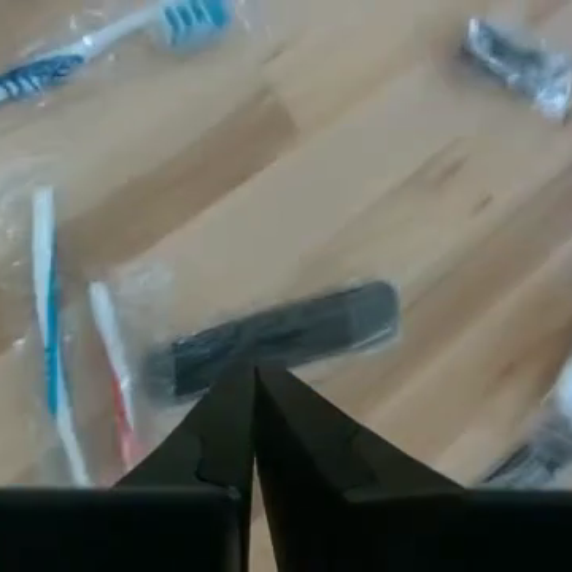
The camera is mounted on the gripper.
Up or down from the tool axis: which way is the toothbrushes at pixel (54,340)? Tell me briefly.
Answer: Move down.
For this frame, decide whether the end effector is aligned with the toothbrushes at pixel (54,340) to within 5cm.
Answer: Nope.
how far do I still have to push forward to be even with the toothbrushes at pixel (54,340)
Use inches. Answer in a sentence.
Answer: The remaining forward travel before the fingers are even with the toothbrushes at pixel (54,340) is 3.6in.
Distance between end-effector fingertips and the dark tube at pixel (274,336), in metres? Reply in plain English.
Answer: Straight-line range from the fingertips to the dark tube at pixel (274,336): 0.130m.
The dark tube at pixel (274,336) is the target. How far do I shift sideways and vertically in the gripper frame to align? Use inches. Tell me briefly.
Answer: Move the gripper 0.7in right and 1.8in down.
